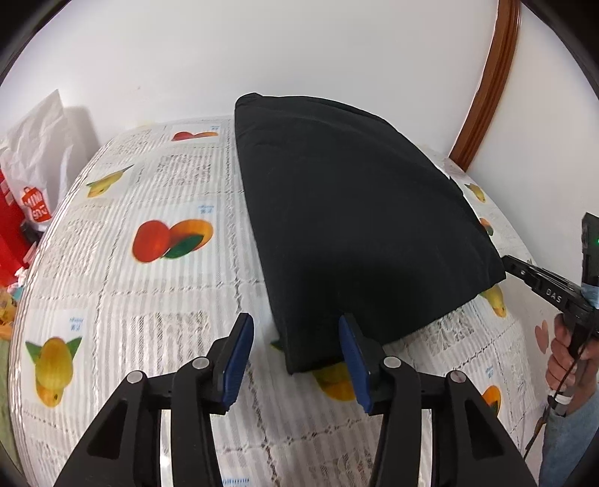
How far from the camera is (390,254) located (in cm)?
15.5

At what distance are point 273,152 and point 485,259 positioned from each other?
0.239 m

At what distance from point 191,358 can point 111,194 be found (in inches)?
9.12

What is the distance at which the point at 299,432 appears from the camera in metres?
0.114

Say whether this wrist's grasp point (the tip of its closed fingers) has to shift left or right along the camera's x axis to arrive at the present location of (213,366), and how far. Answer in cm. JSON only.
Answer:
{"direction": "left", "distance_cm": 3.0}

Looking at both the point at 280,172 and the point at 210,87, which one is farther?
the point at 210,87

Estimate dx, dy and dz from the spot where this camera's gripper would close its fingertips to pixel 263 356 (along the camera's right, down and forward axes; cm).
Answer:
(-2.1, 2.9, 1.3)

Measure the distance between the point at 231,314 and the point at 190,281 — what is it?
0.145 ft

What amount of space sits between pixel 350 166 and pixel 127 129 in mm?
467

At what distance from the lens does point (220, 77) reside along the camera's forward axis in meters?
0.322

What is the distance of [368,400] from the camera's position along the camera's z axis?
6.5cm

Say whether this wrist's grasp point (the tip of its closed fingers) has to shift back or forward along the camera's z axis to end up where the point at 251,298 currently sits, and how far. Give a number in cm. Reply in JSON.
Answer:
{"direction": "forward", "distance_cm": 3.8}

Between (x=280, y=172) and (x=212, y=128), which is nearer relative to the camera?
(x=280, y=172)

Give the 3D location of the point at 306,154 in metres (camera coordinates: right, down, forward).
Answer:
(0.011, -0.100, 0.202)

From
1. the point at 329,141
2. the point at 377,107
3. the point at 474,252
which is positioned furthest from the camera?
the point at 377,107

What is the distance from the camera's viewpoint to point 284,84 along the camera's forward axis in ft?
1.196

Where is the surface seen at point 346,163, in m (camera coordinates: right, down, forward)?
(0.048, -0.093, 0.203)

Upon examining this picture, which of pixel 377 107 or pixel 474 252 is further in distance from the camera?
pixel 377 107

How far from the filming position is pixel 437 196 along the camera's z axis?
20.1 cm

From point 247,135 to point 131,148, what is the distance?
23.3 centimetres

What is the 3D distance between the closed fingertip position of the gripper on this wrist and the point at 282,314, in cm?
0.8

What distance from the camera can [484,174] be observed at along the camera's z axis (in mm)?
490

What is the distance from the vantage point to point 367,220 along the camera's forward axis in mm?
168

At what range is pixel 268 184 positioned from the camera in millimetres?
179

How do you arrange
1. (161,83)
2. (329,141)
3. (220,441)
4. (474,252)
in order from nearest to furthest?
(220,441) < (474,252) < (329,141) < (161,83)

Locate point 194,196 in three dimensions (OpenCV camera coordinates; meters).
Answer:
(-0.110, -0.070, 0.228)

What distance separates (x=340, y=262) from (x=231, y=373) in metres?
0.096
